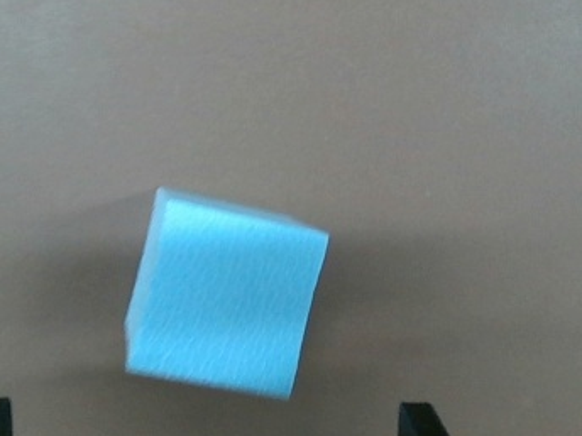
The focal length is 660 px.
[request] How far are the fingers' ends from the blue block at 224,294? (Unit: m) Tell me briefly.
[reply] The distance separating the blue block at 224,294 from the fingertips is 0.053m.
